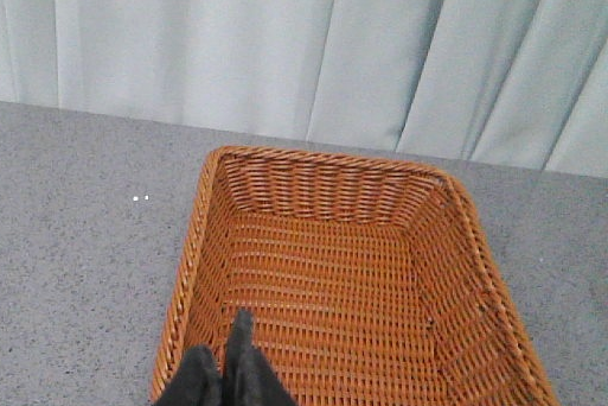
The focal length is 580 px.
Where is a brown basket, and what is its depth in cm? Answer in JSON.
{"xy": [362, 266], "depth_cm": 53.1}
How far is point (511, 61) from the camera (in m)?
0.664
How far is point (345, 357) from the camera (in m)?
0.439
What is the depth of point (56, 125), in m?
0.711
